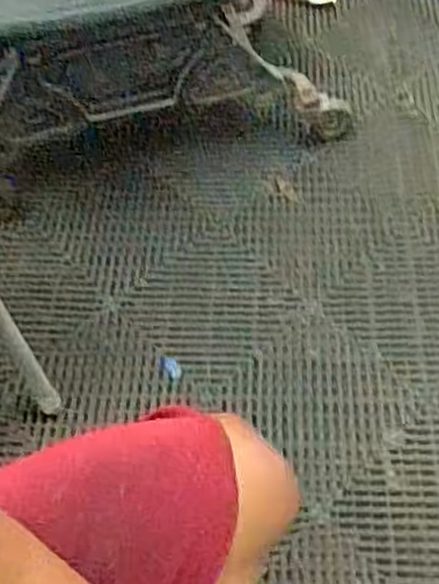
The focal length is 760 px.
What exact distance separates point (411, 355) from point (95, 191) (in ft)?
1.71

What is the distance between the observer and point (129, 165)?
3.821 feet

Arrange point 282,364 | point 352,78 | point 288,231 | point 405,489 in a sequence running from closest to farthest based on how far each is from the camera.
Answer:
point 405,489 → point 282,364 → point 288,231 → point 352,78

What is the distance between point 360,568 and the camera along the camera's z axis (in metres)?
0.87

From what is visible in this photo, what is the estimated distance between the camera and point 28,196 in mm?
1122

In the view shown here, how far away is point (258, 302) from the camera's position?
1.06 metres

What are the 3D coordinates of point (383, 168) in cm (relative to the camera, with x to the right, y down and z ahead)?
(26.1, -19.6, 118.0)

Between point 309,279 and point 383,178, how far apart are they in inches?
8.65

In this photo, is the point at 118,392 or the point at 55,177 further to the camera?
the point at 55,177

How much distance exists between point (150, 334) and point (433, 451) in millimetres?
401

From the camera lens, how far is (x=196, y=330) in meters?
1.05

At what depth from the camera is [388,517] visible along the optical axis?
0.91 meters

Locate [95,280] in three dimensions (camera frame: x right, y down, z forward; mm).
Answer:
(-176, -17, 1087)

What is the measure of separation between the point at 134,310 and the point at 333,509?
1.232 ft

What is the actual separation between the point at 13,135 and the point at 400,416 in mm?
680

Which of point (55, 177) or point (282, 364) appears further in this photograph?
point (55, 177)

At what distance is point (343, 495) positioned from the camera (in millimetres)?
923

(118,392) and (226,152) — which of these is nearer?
(118,392)

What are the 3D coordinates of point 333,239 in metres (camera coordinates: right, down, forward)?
(0.168, -0.078, 1.114)

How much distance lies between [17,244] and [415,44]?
760 millimetres

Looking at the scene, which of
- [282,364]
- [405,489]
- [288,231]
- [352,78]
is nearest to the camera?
[405,489]

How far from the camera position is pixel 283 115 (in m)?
1.15

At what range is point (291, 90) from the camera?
1135mm
